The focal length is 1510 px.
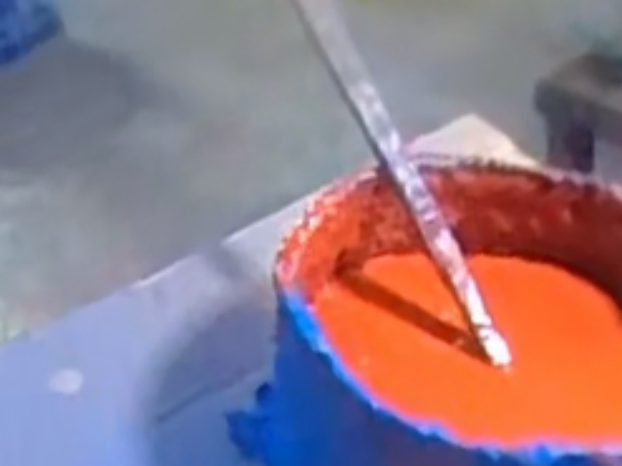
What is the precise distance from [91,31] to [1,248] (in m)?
0.374

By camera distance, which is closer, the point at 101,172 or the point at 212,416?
the point at 212,416

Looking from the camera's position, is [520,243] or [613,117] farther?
[613,117]

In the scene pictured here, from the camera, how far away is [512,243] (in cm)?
64.4

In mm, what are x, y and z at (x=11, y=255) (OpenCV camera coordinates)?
(-234, 18, 1167)

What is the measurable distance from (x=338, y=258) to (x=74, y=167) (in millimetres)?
641

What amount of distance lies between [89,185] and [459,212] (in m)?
0.611

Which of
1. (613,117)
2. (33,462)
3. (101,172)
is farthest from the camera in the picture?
(101,172)

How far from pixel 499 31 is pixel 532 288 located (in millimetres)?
898

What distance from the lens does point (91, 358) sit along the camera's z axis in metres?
0.643

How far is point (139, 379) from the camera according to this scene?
0.642m

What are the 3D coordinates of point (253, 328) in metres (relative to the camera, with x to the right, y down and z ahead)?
(-0.026, 0.042, 0.670)

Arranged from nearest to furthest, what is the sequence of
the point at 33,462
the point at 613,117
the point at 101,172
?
the point at 33,462 → the point at 613,117 → the point at 101,172

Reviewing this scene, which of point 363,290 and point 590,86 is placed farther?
point 590,86

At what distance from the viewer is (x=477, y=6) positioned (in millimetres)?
1519

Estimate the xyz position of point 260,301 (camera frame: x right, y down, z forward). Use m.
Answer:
(-0.023, 0.030, 0.681)

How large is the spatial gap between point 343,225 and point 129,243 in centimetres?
60.9

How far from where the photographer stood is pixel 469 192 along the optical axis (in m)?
0.630

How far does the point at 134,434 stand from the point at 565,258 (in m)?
0.194

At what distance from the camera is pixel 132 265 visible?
1.190 m

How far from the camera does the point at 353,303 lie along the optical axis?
0.637 metres

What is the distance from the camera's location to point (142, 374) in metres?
0.643

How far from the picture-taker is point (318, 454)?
58.6 cm
